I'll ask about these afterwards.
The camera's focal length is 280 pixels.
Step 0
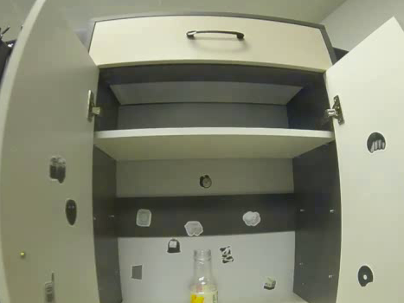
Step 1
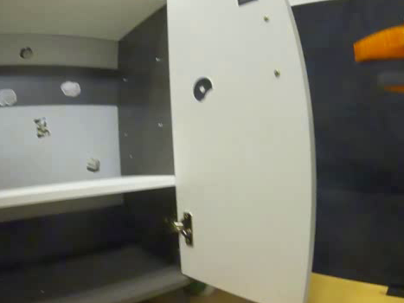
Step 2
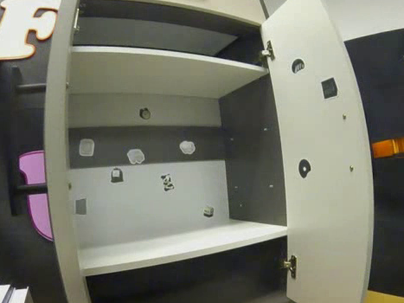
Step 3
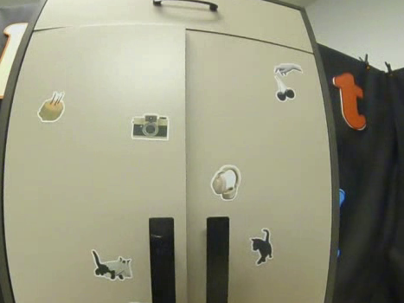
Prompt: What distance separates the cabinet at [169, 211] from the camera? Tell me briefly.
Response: 33.4 cm.

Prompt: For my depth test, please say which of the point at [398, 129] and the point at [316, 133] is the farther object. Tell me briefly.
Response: the point at [398, 129]

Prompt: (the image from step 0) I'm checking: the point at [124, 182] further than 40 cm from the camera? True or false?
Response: True.

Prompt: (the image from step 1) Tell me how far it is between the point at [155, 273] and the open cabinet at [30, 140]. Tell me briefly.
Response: Straight line: 43.6 cm.

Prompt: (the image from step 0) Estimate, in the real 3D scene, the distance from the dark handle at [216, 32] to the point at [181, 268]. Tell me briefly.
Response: Estimated: 66.1 cm.

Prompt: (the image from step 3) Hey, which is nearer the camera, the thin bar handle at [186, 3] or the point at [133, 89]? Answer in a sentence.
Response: The point at [133, 89] is nearer.

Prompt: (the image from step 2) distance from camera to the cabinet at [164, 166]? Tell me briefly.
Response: Estimated at 78.4 cm.

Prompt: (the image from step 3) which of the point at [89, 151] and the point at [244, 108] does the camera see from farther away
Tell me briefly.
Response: Looks like the point at [244, 108].

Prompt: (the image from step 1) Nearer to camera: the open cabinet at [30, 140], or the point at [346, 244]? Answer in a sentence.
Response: The open cabinet at [30, 140] is closer.

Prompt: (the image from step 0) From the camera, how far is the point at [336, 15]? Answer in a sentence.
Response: That's 187.6 cm.

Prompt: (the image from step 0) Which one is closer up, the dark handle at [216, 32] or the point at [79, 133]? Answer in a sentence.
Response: It looks like the point at [79, 133] is nearer.

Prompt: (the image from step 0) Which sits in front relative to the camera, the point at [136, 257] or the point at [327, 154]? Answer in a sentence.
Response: I'd say the point at [327, 154].

